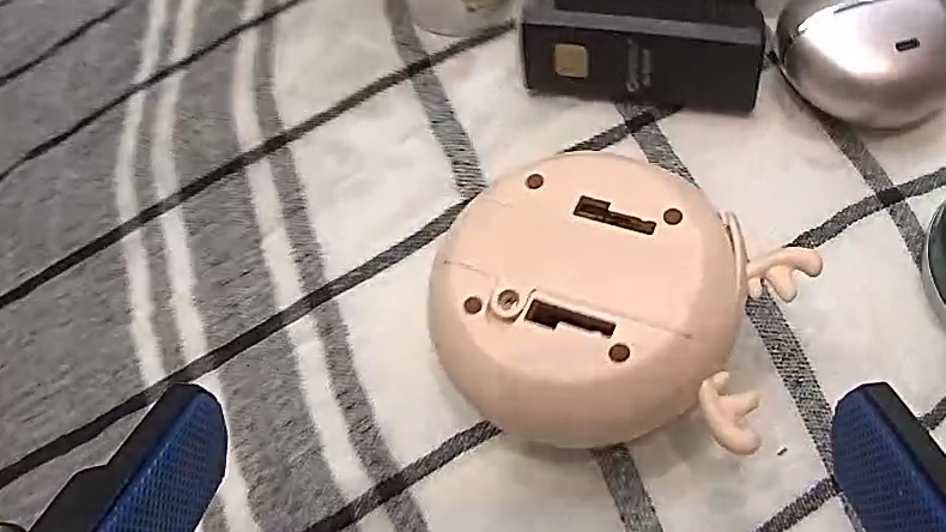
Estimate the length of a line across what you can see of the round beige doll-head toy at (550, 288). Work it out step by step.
True size ≈ 6.6 cm
Edges: (440, 249), (728, 351)
Size in the image = √((728 − 440)² + (351 − 249)²) = 306 px
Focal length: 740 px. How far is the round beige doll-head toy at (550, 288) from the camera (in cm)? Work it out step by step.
Depth = focal length × true size ÷ size in the image = 740 × 6.6 ÷ 306 = 16.0 cm
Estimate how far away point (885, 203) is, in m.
0.19
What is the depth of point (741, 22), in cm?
19.5
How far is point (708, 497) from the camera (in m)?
0.15
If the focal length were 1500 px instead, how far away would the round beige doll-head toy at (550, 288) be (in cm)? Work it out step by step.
Depth = focal length × true size ÷ size in the image = 1500 × 6.6 ÷ 306 = 32.4 cm
